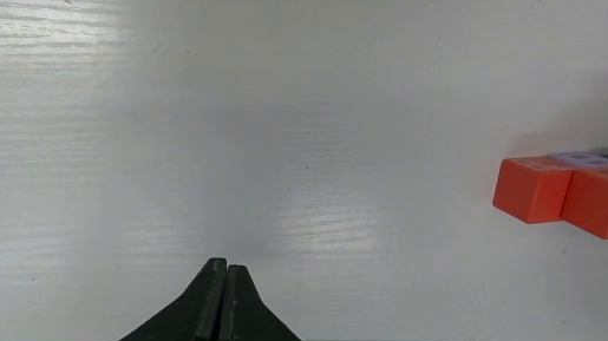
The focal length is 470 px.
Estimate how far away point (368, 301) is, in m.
0.29
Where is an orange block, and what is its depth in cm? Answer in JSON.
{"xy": [531, 185], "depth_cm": 25.1}
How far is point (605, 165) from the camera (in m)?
0.25
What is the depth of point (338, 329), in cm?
29.6
